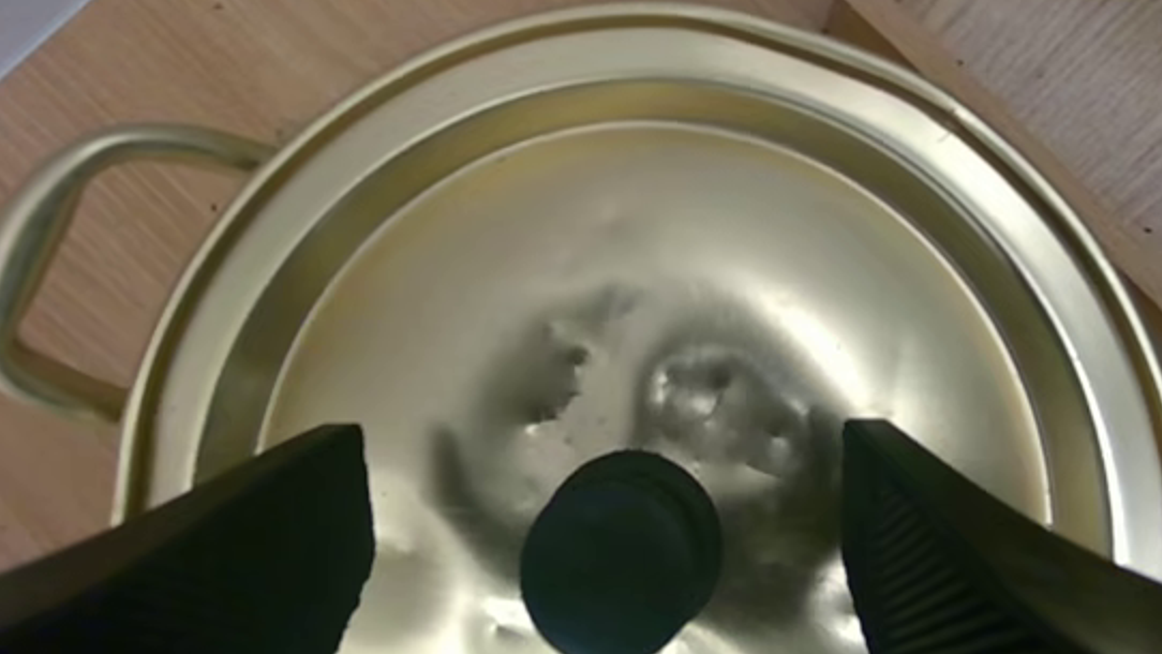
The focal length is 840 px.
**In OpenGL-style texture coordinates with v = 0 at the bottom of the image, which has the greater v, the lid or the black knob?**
the lid

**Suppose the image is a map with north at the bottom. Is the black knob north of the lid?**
yes

